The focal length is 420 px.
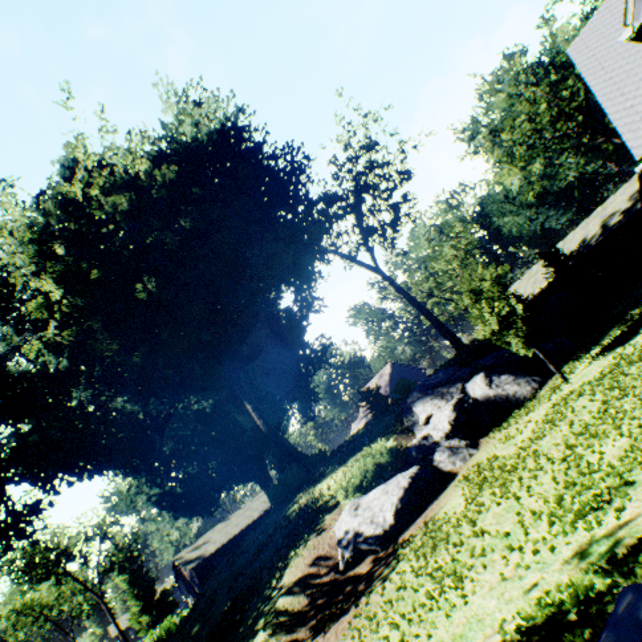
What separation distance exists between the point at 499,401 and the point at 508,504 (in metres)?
9.34

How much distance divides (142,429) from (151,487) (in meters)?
15.7

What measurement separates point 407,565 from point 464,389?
10.3 metres

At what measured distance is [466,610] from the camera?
6030 mm

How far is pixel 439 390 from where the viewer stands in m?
18.9

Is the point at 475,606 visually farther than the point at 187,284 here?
No

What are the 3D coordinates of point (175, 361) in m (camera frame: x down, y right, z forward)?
(2.50, -9.17, 26.13)

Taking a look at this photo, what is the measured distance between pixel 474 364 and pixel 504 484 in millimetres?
11674

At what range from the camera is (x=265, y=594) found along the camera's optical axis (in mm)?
13394

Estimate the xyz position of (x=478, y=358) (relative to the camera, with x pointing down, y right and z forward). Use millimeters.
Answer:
(1928, 8031, 22385)

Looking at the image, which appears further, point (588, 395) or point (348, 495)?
point (348, 495)

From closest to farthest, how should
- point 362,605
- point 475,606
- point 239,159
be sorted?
point 475,606 → point 362,605 → point 239,159

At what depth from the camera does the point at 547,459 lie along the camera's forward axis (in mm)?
9142

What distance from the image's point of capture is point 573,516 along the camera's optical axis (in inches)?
241

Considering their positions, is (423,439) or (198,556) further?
(198,556)

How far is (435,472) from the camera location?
1464cm

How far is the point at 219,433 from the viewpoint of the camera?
4425 centimetres

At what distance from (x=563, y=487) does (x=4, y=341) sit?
31.5 meters

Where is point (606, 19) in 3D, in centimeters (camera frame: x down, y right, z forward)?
(-856, 804, 1246)

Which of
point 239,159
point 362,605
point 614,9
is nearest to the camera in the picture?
point 362,605

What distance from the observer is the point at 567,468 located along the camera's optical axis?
7974mm

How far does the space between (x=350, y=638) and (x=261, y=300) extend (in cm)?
3244

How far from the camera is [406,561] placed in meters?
9.72
